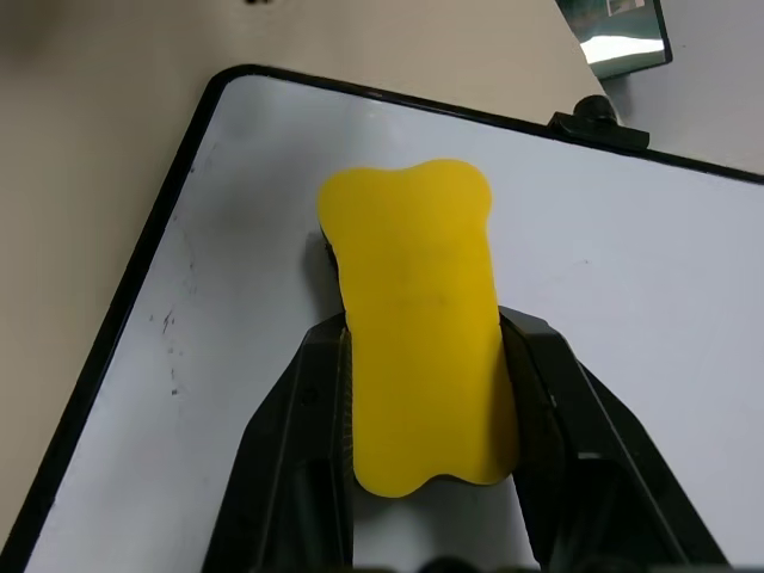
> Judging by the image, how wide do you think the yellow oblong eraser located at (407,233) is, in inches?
1.1 inches
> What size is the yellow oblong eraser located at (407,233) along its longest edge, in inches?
2.4 inches
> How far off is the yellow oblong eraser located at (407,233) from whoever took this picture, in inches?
3.7 inches
